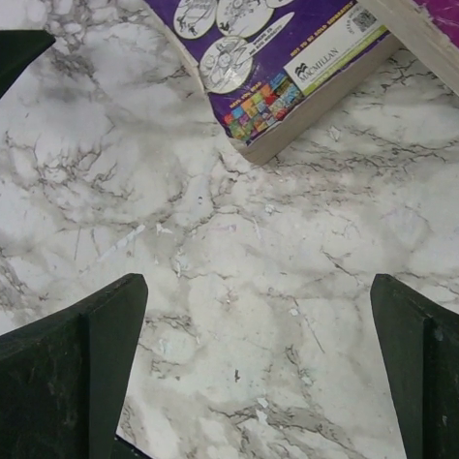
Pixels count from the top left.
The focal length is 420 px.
1. How far does the arm still need to advance before the fingertips are even with the purple book located at [270, 43]? Roughly is fine.
19 centimeters more.
